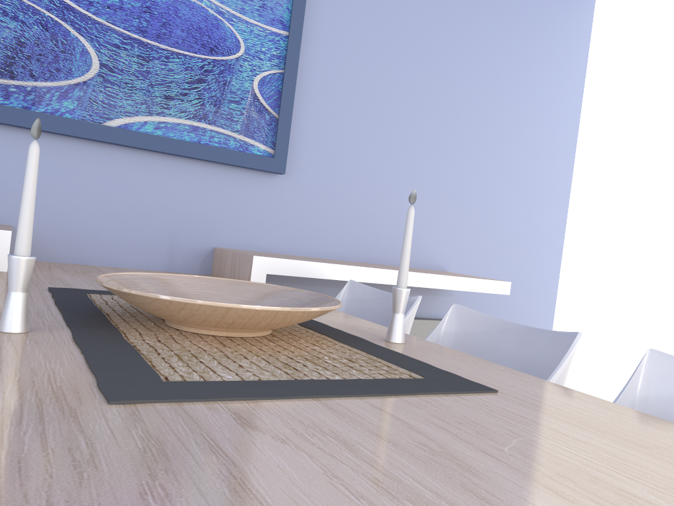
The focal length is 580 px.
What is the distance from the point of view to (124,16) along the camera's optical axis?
86.4 inches

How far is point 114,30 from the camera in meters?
2.18

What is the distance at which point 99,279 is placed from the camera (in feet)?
3.59

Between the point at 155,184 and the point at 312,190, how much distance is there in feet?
2.33

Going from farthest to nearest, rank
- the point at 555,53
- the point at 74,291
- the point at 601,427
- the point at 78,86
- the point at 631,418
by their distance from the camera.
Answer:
the point at 555,53 > the point at 78,86 > the point at 74,291 > the point at 631,418 > the point at 601,427

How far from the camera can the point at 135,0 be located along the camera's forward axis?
221 cm

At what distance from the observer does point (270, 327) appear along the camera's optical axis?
1.10 m

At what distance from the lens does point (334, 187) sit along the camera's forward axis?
109 inches

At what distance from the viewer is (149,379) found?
29.6 inches

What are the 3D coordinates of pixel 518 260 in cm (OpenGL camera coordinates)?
(106, -4, -340)

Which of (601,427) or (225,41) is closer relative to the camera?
(601,427)

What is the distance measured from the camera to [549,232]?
351cm

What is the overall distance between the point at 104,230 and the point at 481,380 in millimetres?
1748

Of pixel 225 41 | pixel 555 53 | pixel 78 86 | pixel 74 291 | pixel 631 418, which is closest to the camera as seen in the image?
pixel 631 418

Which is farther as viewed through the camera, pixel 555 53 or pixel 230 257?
pixel 555 53

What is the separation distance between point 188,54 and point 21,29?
1.92 feet

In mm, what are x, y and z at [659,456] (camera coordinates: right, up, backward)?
(387, -244, -700)

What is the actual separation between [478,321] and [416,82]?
169 cm

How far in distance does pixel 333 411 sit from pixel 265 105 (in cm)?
198

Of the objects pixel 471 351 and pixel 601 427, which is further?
pixel 471 351

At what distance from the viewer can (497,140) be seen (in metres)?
3.25

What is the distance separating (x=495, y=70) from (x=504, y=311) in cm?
135

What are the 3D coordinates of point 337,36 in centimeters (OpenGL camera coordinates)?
(0, 101, -272)
